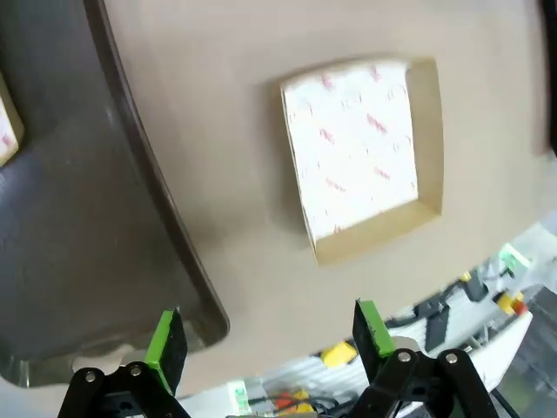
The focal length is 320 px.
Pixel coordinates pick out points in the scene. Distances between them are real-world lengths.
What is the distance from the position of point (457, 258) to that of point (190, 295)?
32.6 cm

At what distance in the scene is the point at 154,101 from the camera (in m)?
0.196

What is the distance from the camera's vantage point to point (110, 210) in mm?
208

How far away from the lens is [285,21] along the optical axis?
0.196 m

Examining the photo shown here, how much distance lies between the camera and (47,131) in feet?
0.572

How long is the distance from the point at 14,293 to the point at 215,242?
0.196m

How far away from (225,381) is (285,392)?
31.3 centimetres

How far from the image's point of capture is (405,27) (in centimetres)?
22.0

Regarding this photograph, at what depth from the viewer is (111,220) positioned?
21.2 centimetres

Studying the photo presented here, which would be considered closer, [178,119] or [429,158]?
[178,119]

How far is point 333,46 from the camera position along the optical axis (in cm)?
21.3

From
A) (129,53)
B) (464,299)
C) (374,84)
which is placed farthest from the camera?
(464,299)

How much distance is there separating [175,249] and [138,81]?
127 mm

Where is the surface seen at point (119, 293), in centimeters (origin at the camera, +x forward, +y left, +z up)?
(23.7, 12.8, -6.6)

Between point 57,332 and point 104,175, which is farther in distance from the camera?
point 57,332

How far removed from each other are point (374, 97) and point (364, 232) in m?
0.118

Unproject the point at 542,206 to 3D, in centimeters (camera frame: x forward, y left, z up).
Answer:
(39.5, -45.7, 1.4)

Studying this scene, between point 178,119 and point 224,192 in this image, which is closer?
point 178,119

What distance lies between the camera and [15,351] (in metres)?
0.230

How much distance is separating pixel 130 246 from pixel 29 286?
0.109 m

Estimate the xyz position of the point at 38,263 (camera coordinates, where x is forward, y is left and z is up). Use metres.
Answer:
(0.206, 0.191, -0.039)

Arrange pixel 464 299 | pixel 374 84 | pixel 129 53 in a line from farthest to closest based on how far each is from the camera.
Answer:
1. pixel 464 299
2. pixel 374 84
3. pixel 129 53

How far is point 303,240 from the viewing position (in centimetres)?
27.4
